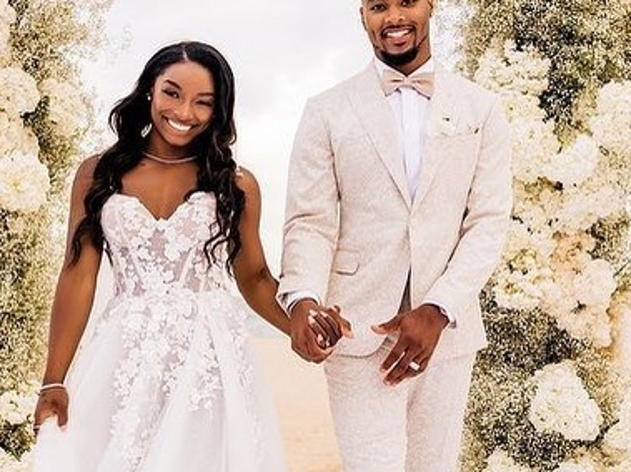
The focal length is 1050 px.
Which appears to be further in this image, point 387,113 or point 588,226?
point 588,226

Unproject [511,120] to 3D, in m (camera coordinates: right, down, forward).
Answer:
(0.78, -0.46, 4.21)

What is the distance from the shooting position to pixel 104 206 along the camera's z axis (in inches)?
124

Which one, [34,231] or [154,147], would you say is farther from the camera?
[34,231]

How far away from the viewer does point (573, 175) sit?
4.12 metres

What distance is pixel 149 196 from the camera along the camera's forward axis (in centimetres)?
317

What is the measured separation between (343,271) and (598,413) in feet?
5.00

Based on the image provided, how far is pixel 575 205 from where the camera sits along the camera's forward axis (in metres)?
4.20

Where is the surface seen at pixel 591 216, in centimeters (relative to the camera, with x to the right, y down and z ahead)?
(111, -8, 424)

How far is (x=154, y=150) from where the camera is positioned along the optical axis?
3238 millimetres

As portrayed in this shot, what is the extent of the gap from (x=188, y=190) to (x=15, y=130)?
149 centimetres

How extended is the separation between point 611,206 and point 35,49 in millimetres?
2498

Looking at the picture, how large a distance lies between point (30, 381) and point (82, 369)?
1434mm

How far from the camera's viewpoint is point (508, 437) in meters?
4.32

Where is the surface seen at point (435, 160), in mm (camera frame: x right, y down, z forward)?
(368, -233, 3237)

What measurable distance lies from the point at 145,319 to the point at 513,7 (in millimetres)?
2093

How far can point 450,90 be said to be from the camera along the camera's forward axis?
3.31m

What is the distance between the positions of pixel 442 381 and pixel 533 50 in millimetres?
1635

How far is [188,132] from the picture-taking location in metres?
3.12

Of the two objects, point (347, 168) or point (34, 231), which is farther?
point (34, 231)

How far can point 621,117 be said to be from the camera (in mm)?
4140
